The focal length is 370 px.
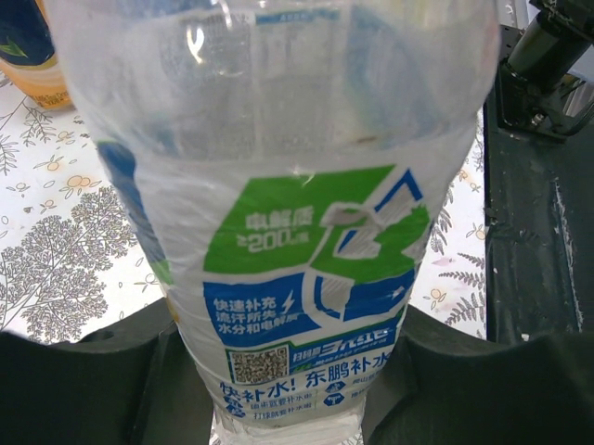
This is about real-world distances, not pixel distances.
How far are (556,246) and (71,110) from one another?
433 millimetres

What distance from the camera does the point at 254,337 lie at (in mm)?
61

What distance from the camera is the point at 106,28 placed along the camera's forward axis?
41 millimetres

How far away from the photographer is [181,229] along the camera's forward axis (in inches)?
1.85

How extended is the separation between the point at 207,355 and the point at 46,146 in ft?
0.994

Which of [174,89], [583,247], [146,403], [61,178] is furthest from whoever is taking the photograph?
[583,247]

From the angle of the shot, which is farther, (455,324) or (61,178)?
(61,178)

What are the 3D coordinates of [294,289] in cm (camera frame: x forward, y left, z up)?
(5.5, -0.1, -1.0)

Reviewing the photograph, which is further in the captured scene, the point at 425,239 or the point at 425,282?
the point at 425,282

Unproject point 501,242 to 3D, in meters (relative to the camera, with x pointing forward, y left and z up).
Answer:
(0.300, -0.176, -0.014)

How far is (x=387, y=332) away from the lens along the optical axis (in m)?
0.072

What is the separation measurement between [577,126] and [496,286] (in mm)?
228

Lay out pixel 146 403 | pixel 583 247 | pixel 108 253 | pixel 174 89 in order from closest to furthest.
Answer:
pixel 174 89 < pixel 146 403 < pixel 108 253 < pixel 583 247

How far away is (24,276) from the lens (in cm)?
23.7

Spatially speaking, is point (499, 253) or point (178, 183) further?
point (499, 253)

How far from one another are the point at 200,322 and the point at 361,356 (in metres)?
0.034

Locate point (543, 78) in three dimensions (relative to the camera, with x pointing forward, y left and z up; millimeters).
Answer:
(392, -277, 161)

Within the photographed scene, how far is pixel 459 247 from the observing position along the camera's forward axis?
289mm

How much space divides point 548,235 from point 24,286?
403 millimetres

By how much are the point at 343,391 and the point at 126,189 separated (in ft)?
0.210

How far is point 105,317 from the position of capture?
0.229 m

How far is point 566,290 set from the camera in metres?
0.282

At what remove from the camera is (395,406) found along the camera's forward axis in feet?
0.250
